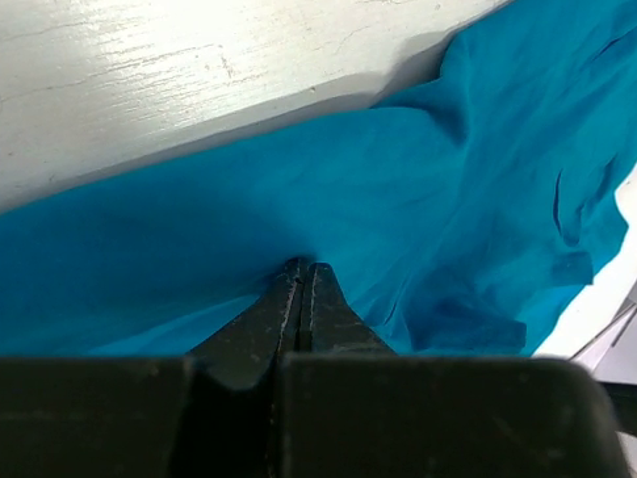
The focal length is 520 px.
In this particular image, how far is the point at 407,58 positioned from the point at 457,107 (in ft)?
0.076

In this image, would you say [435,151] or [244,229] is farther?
[435,151]

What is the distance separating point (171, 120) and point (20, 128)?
2.9cm

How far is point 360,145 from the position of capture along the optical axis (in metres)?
0.141

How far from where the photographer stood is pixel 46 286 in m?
0.110

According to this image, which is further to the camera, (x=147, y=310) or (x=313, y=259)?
(x=313, y=259)

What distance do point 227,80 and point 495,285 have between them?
7.66 inches

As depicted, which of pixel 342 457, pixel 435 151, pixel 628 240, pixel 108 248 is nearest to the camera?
pixel 342 457

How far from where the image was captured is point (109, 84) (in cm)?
9.9

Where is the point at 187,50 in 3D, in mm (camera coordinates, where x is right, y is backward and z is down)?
(-27, -105, -39)

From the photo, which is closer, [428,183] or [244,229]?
[244,229]

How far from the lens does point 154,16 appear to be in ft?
0.317

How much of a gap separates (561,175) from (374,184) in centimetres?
14.1

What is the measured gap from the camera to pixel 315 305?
0.107 metres

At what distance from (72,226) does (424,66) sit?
106 mm

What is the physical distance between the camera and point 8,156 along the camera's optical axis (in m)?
0.096

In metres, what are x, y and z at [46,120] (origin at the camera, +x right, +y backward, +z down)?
(-0.051, -0.096, -0.022)

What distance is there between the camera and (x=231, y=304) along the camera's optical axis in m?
0.146

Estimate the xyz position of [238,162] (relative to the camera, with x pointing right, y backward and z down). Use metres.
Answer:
(-0.019, -0.123, -0.018)

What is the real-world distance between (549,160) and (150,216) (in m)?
0.187

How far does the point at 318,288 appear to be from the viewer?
119 mm

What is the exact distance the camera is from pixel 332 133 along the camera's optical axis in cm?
13.5

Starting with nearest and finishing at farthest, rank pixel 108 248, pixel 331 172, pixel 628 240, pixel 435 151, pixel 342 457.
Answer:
pixel 342 457 < pixel 108 248 < pixel 331 172 < pixel 435 151 < pixel 628 240
